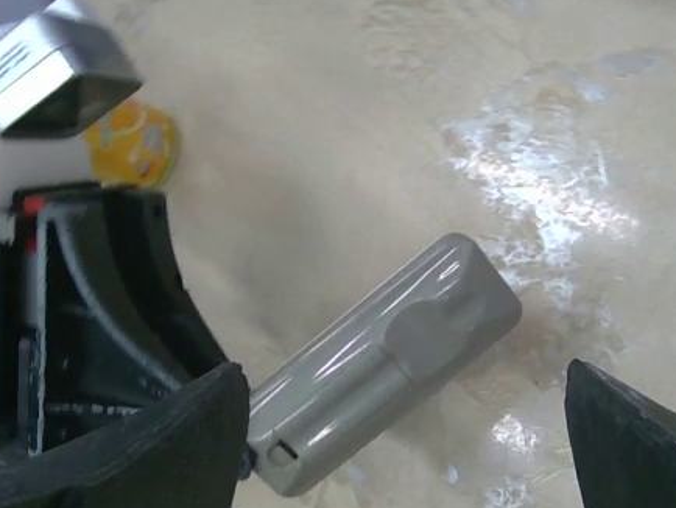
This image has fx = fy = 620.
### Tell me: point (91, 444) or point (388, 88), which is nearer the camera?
point (91, 444)

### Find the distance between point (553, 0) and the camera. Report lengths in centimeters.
roughly 31.7 cm

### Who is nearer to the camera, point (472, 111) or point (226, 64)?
point (472, 111)

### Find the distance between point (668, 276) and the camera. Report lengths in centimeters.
roughly 25.5 cm

